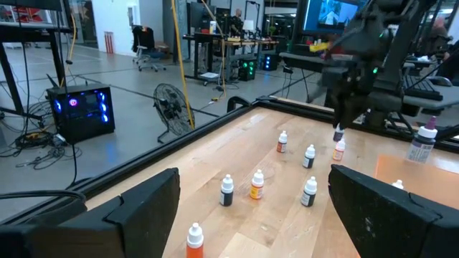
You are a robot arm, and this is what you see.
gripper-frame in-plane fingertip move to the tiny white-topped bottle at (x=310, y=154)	14.4 centimeters right; 14.4 centimeters down
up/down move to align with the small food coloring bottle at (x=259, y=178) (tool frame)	13.6 centimeters down
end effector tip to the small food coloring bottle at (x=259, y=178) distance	25.9 centimeters
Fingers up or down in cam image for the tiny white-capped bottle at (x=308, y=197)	down
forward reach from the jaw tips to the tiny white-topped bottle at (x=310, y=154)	32.0 centimeters
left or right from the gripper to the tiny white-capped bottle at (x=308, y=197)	right
